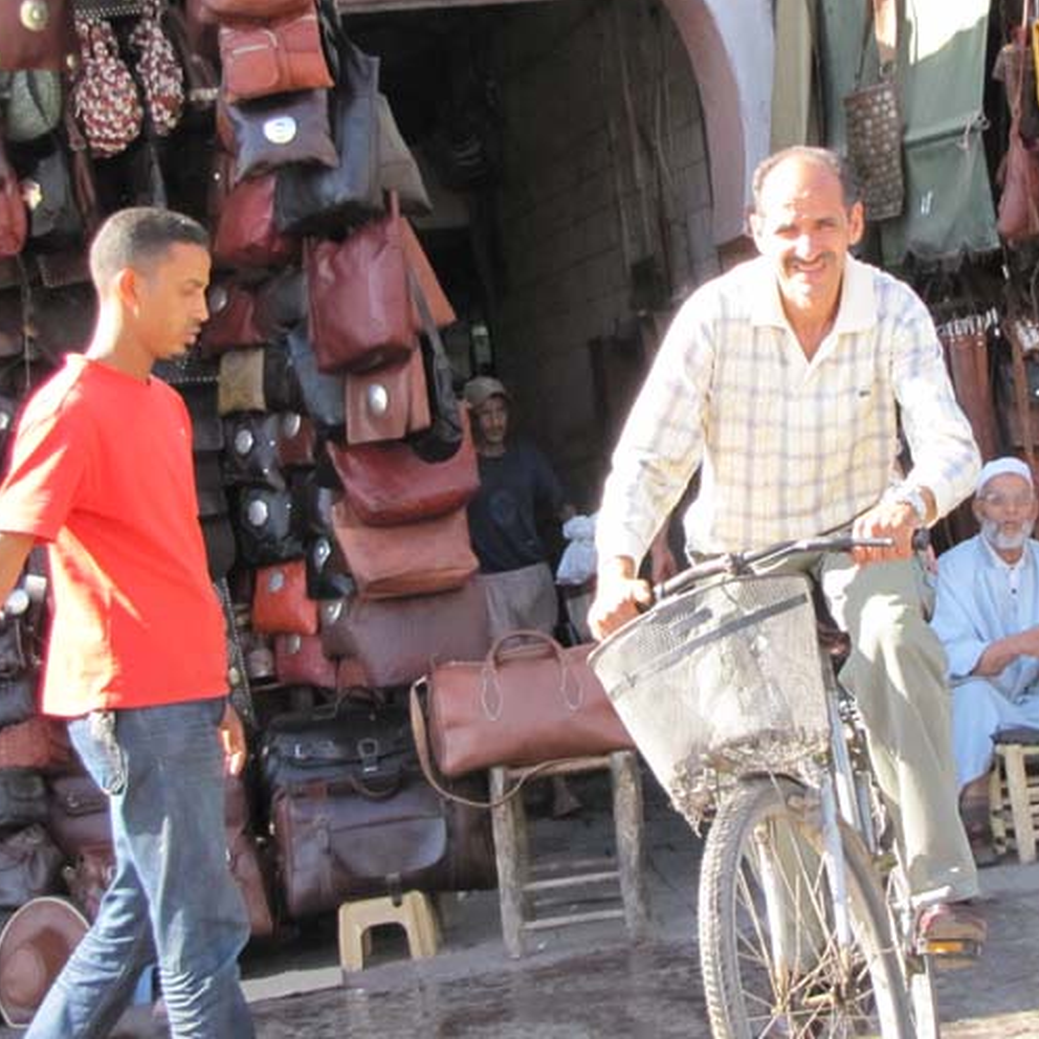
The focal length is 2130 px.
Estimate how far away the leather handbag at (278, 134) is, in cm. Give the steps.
Opposite edges: (230, 140), (331, 128)
Physical size ≈ 30.1 cm
Size in the image = √((331 - 230)² + (140 - 128)²) = 102 px
Distance = focal length · physical size / size in the image = 2130 · 30.1 / 102 = 628.6 cm
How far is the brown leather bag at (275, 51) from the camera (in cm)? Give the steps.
Opposite edges: (220, 65), (324, 49)
Physical size ≈ 30.7 cm
Size in the image = √((324 - 220)² + (65 - 49)²) = 105 px
Distance = focal length · physical size / size in the image = 2130 · 30.7 / 105 = 622.8 cm
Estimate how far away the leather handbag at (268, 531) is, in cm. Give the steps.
Opposite edges: (264, 485), (264, 566)
Physical size ≈ 28.0 cm
Size in the image = 566 - 485 = 81 px
Distance = focal length · physical size / size in the image = 2130 · 28.0 / 81 = 736.3 cm
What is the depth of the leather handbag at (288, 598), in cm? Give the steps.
Opposite edges: (293, 560), (293, 636)
Physical size ≈ 25.8 cm
Size in the image = 636 - 560 = 76 px
Distance = focal length · physical size / size in the image = 2130 · 25.8 / 76 = 723.1 cm
